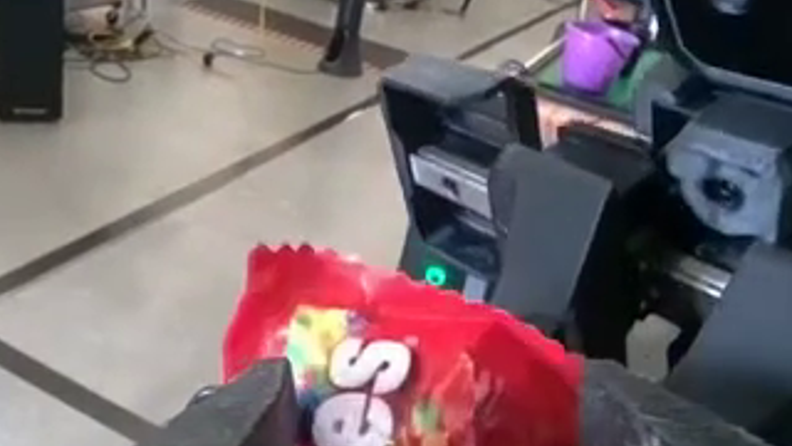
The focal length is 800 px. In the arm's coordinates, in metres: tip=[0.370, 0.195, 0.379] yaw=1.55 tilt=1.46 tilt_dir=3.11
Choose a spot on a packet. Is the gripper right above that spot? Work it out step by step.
Packet: at (392, 427)
Spot straight below the gripper: (445, 401)
Offset right in the image ≈ -0.007 m
Offset up in the image ≈ -0.004 m
Image right, in the arm's axes = (cos(yaw), sin(yaw)) = (cos(1.55), sin(1.55)) = (0.021, 1.000)
Image up, in the arm's axes = (-sin(yaw), cos(yaw)) = (-1.000, 0.021)
Move = offset right × image right + offset up × image up = -0.007 × (0.021, 1.000) + (-0.004) × (-1.000, 0.021) = (0.004, -0.007) m
Target = tip + move = (0.370, 0.195) + (0.004, -0.007) = (0.374, 0.188) m
Length of the move = √(0.004² + (-0.007)²) = 0.008 m
Lined up (within 0.02 m)? 0.008 < 0.02, so yes
